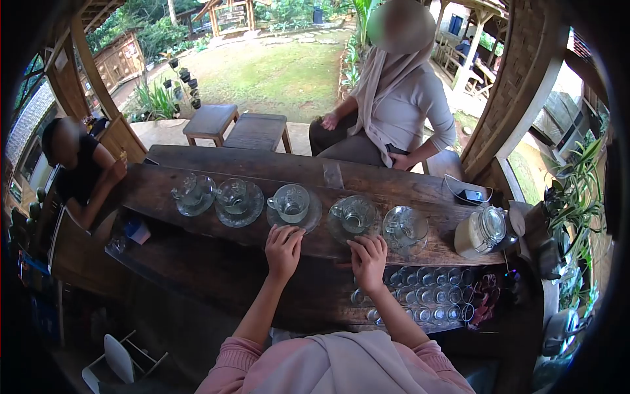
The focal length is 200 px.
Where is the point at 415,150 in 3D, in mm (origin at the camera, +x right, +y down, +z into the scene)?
(448, -169, 783)

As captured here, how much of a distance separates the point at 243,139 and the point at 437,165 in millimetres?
1121

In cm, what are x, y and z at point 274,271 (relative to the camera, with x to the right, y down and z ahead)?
(-8.6, 18.3, 42.2)

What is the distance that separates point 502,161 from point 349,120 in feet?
2.999

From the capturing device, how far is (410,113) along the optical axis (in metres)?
0.686

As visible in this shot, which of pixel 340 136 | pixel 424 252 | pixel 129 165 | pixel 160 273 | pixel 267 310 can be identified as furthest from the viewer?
pixel 340 136

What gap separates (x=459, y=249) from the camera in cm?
43.2

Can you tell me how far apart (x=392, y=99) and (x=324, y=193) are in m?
0.455

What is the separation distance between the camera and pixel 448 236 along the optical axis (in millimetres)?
490

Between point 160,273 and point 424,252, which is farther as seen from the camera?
point 160,273

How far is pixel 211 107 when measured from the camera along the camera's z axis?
1254mm

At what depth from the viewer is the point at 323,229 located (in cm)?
50.4

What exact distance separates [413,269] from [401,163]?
17.50 inches

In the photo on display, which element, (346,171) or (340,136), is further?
(340,136)

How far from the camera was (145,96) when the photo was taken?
8.845ft

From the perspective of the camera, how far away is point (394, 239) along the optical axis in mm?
484

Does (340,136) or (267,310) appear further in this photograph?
(340,136)

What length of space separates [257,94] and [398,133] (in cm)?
302.5

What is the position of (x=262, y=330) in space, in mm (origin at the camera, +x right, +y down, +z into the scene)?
(-116, 327, 374)

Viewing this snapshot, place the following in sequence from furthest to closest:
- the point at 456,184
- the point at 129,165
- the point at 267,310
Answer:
1. the point at 456,184
2. the point at 129,165
3. the point at 267,310

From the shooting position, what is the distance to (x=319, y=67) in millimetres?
3753

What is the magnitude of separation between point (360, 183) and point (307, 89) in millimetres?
2920

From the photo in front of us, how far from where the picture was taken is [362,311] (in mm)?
518
